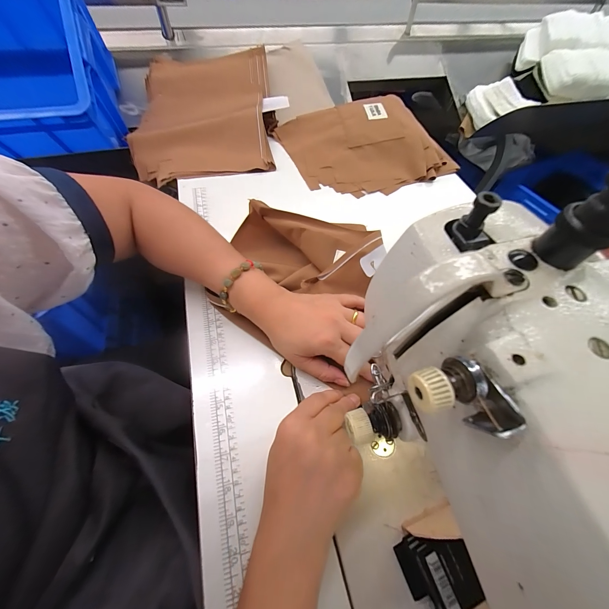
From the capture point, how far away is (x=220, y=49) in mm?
719

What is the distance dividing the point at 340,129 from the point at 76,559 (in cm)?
76.4

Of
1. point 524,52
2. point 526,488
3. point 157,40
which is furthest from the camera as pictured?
point 524,52

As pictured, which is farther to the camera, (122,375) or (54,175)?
(122,375)

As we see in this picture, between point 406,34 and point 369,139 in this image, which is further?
point 406,34

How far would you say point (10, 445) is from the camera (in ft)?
0.718

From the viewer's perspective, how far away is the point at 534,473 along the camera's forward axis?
0.277ft

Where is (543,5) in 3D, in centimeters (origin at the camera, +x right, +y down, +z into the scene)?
(77.0, -96.4, 84.6)

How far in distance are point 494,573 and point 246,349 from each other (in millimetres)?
268

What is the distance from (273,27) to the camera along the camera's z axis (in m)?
0.745

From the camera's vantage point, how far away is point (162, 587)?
318mm

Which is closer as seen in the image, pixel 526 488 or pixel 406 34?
pixel 526 488

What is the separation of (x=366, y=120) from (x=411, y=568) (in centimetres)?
68.2

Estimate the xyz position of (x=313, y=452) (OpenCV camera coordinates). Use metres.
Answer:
(0.007, 0.113, 0.201)

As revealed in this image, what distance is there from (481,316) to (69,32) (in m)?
0.738

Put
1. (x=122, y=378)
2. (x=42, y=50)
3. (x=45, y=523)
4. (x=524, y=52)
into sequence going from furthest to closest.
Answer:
(x=524, y=52) → (x=42, y=50) → (x=122, y=378) → (x=45, y=523)

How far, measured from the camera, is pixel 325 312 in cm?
28.8

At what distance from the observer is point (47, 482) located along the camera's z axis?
0.249m

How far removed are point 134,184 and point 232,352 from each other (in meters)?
0.232

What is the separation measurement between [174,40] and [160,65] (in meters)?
0.107

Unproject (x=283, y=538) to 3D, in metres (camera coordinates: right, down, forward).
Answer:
(-0.015, 0.167, 0.187)

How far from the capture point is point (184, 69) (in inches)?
25.82

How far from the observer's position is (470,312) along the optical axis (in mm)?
104
